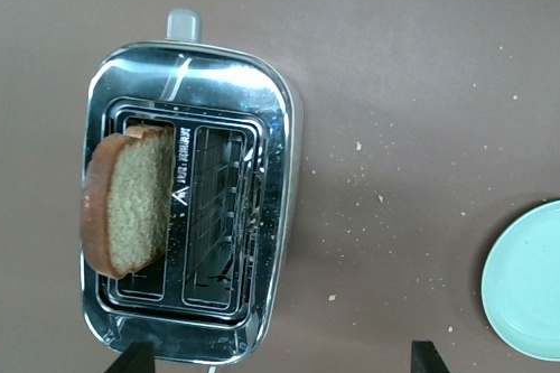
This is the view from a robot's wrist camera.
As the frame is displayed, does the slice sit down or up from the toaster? up
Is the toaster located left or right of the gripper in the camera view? left
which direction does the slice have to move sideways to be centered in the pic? right
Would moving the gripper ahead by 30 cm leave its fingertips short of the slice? No.
